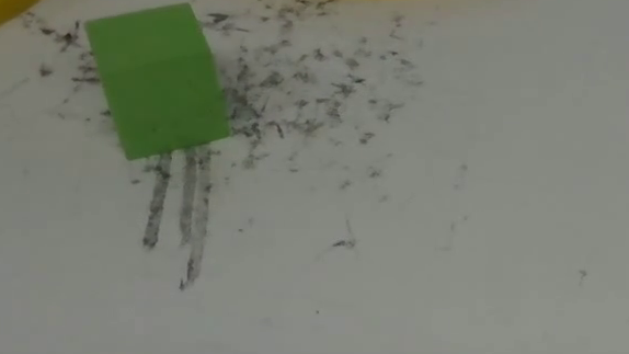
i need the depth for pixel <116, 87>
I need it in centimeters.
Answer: approximately 33.8 centimetres
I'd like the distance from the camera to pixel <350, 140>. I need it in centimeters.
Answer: approximately 35.4 centimetres
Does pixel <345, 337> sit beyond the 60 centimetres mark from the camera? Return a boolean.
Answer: false
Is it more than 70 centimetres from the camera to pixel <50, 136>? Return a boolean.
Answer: false
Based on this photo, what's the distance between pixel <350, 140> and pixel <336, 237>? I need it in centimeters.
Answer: approximately 4.9 centimetres
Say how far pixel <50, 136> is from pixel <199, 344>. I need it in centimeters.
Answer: approximately 11.6 centimetres
